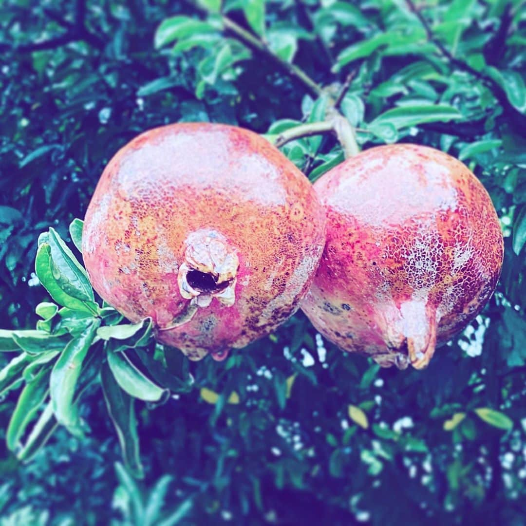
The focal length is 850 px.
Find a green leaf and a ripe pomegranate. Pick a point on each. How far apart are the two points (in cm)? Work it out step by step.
Green leaf: at (70, 379), depth ~ 32.7 cm
Ripe pomegranate: at (204, 236), depth ~ 30.4 cm
Offset in the image plane ~ 7.6 cm
Depth offset = 32.7 - 30.4 = 2.3 cm
Total distance = sqrt(offset in the image plane**2 + depth offset**2) = sqrt(7.6**2 + 2.3**2) = 7.9 cm
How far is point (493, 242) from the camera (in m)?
0.337
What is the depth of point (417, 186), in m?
0.328
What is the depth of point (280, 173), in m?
0.322
